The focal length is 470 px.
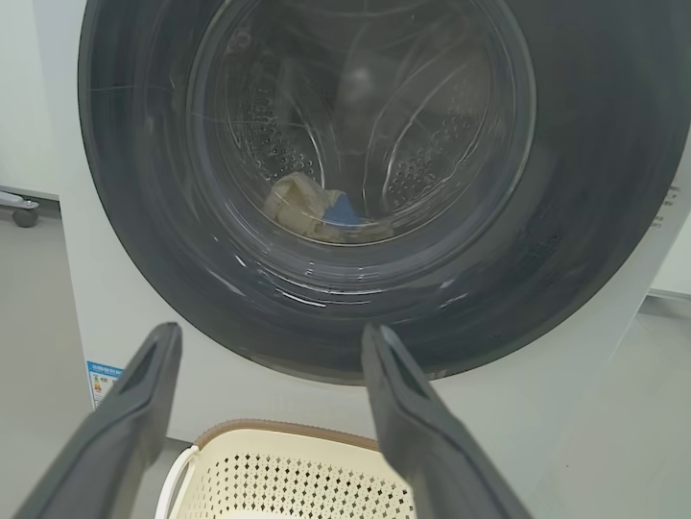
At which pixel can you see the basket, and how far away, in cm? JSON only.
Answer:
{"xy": [290, 492], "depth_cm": 55.8}

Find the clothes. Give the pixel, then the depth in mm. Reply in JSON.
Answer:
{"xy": [319, 209], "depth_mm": 557}

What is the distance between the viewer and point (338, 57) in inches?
17.44

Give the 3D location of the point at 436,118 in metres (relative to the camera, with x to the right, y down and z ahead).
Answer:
(0.083, -0.130, 0.455)

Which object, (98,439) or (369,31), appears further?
(369,31)

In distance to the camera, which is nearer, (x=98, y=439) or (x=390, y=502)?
(x=98, y=439)

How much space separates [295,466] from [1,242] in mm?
964

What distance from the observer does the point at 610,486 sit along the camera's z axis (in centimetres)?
72.5

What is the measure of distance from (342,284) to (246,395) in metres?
0.194

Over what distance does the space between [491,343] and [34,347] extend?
0.752 m

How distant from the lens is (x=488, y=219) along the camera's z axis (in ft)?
1.453

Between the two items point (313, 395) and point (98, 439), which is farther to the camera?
point (313, 395)

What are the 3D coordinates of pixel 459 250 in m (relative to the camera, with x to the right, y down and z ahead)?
(0.105, -0.008, 0.464)

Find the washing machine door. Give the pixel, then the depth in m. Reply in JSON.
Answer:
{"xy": [616, 175], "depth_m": 0.372}

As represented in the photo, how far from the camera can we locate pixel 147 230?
1.437 ft

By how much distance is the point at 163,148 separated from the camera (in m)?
0.428

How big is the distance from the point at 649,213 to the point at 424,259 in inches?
7.11

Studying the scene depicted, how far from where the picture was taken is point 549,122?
1.262 feet

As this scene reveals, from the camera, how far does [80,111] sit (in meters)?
0.384

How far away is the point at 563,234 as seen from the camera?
40.2 centimetres

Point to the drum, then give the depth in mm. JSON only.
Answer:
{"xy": [262, 118], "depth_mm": 480}
